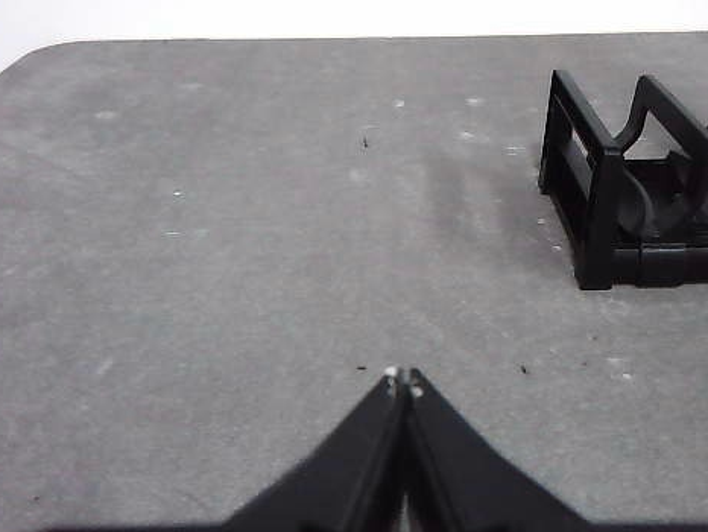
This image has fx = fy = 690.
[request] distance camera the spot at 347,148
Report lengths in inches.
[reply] About 19.9in.
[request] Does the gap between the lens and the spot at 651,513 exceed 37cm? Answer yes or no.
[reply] No.
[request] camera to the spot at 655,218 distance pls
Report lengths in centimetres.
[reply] About 36.1cm.
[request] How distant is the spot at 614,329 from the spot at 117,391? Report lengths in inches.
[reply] About 9.0in.
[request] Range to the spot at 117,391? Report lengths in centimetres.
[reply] About 30.5cm.
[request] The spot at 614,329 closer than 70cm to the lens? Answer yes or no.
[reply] Yes.
